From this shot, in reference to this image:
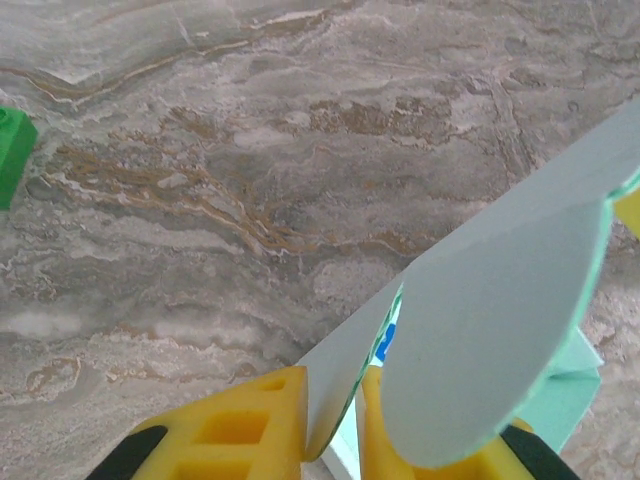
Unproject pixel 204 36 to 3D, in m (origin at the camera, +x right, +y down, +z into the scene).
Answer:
(-0.083, -0.140, 0.268)

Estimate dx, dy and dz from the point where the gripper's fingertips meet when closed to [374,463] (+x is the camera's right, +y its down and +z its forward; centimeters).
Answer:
(0.6, -0.1, -3.3)

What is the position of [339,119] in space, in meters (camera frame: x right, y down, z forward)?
(0.010, -0.085, 0.277)

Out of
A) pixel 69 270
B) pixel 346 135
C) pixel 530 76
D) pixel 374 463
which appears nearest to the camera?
pixel 374 463

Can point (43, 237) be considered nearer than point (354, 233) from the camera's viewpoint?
Yes

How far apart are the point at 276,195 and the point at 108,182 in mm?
94

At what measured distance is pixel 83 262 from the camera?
0.199 meters

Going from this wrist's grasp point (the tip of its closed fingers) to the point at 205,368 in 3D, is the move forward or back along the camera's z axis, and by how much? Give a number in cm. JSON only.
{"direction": "forward", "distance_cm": 10.6}

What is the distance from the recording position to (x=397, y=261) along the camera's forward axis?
0.252 m

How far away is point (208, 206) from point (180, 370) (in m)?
0.091

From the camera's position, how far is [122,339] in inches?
7.59

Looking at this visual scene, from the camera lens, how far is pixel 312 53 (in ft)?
0.953

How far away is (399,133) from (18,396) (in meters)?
0.268

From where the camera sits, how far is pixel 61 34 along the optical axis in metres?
0.238

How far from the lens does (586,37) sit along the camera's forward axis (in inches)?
15.97

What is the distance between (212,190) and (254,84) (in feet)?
0.281

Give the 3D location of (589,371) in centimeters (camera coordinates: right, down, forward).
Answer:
(15.5, 7.7, 22.7)

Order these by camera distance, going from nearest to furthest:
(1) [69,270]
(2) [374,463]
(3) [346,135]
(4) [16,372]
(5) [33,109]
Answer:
(2) [374,463]
(4) [16,372]
(1) [69,270]
(5) [33,109]
(3) [346,135]

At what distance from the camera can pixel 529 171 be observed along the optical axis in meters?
0.314

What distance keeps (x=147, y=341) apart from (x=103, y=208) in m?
0.076

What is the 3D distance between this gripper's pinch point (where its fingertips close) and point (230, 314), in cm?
13.0

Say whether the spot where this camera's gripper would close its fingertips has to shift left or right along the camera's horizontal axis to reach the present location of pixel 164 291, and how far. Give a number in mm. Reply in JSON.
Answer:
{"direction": "left", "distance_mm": 86}

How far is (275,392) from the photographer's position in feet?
0.248

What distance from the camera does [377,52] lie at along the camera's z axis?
310 mm

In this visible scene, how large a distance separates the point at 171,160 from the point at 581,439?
0.308m

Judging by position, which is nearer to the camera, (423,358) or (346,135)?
(423,358)

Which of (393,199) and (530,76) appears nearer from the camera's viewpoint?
(393,199)
